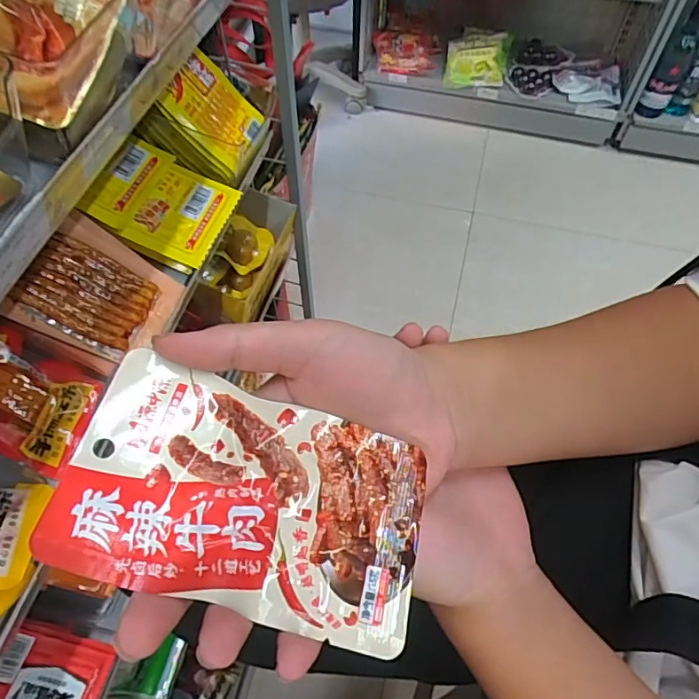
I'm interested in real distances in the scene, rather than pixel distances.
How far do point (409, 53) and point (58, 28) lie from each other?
1.487 m

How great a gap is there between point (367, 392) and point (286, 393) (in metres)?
0.037

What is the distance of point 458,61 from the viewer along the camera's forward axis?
1.506 metres

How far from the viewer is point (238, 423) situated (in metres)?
0.225

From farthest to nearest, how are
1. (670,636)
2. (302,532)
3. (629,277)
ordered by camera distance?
(629,277) > (670,636) > (302,532)

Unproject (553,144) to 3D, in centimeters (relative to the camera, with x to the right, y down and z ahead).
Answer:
(59.3, -59.8, 154.3)

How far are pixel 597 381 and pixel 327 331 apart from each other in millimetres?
155

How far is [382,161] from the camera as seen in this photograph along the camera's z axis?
58.54 inches

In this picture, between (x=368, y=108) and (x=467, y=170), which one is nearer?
(x=467, y=170)

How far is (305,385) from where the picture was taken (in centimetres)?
23.3

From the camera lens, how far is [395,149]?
1.522m

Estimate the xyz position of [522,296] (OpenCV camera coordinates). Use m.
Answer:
(0.412, -0.126, 1.260)

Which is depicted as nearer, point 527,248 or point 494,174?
point 527,248

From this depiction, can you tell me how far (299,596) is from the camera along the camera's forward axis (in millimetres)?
206

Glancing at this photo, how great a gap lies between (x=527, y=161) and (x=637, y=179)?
31.3 centimetres

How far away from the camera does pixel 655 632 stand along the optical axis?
26.9cm

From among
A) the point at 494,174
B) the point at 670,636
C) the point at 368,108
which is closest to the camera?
the point at 670,636

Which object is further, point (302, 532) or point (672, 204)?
point (672, 204)

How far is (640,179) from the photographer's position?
149.9 cm

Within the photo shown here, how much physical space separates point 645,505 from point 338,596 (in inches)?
7.65

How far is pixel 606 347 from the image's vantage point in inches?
11.69

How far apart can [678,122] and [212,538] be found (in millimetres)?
1697

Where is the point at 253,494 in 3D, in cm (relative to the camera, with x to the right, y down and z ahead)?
(-3.8, 5.8, 21.1)
